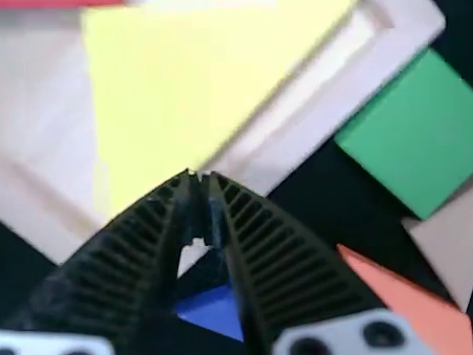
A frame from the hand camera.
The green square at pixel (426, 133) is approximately 3.7 cm in width.
